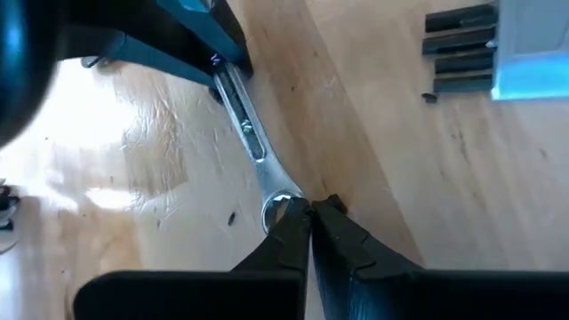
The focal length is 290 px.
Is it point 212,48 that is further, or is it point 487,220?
point 212,48

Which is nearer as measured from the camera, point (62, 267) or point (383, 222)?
point (383, 222)

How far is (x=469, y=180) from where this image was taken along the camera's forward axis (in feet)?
0.253

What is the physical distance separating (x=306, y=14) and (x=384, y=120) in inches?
1.92

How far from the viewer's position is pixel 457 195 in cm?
7.8

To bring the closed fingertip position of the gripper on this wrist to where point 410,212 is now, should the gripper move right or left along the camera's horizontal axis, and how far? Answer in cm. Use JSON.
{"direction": "right", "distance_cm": 2.5}

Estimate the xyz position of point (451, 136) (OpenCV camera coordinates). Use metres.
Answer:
(0.046, -0.007, 0.080)

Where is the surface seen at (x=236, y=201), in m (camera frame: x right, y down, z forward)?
(-0.018, 0.014, 0.104)

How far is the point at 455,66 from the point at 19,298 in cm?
25.2

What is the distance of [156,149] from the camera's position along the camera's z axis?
12.5 cm

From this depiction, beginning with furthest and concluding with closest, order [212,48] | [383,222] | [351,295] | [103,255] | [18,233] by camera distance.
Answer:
[18,233], [103,255], [212,48], [383,222], [351,295]

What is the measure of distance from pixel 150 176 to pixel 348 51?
0.095 m

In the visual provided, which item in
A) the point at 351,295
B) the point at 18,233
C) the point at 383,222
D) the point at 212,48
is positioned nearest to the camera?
the point at 351,295

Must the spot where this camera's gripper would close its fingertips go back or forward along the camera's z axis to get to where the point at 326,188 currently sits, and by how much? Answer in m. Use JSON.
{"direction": "back", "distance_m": 0.019}

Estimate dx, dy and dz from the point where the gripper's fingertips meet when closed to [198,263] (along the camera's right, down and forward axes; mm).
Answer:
(-44, 20, 1)

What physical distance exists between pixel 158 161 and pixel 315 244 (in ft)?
0.252

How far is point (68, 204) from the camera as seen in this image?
0.518 feet

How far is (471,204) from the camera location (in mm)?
76

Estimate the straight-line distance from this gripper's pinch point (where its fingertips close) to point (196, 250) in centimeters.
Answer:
4.7

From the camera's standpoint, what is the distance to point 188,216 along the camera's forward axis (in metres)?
0.115

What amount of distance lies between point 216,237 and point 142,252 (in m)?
0.039

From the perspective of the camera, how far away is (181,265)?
115 millimetres

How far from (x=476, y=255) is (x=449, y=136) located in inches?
1.28

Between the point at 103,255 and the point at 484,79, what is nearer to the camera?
the point at 484,79

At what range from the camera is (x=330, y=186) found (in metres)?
0.090

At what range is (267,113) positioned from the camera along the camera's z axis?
102mm

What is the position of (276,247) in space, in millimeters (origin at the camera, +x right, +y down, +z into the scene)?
(-2, 20, 67)
